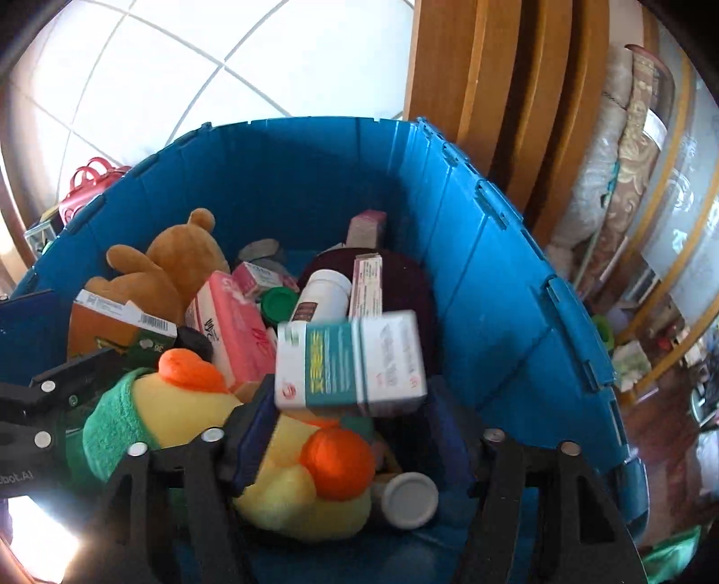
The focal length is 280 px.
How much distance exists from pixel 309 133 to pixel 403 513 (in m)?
0.517

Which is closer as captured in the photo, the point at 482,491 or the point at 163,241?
the point at 482,491

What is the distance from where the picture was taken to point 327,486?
0.101 m

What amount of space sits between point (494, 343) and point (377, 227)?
306 millimetres

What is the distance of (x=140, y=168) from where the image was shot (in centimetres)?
22.9

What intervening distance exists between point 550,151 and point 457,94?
281mm

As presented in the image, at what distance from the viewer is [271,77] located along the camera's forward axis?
1.450 feet

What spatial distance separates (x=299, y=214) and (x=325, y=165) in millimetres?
108

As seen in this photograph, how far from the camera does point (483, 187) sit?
0.599ft

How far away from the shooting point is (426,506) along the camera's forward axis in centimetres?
16.0

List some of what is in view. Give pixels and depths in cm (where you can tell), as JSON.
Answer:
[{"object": "white bottle", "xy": [324, 292], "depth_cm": 23.0}, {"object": "pink box", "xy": [234, 333], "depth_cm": 19.1}, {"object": "yellow plush duck", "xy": [270, 454]}, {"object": "white-and-teal tablet box", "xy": [351, 360], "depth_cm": 9.9}]

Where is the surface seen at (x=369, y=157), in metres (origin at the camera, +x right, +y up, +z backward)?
(0.026, 0.258, -0.433)

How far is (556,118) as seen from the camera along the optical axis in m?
0.402

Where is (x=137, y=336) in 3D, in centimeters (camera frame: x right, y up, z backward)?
(-14.5, -2.0, -14.3)

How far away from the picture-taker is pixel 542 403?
104mm

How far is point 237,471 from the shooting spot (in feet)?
0.198

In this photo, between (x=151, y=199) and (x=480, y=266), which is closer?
(x=480, y=266)

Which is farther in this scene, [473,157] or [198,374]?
[473,157]
